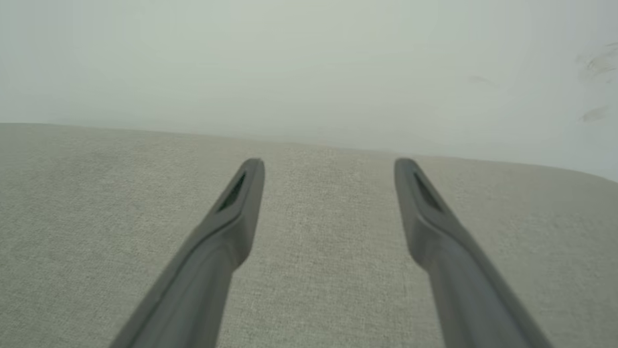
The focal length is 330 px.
> What depth does the camera see the point at 304,161 at? Measure in cm.
About 42.6 centimeters.
> Which is closest to the camera between the point at 590,25 and the point at 612,143?
The point at 590,25.
> Which one is more in the foreground, the point at 33,62 or the point at 509,134?
The point at 509,134.
> Estimate the camera's range to the point at 271,298. Measure in cm.
About 25.4 centimeters.
> What is the distance between the camera and the point at 418,123? Measure in cm.
About 59.7 centimeters.
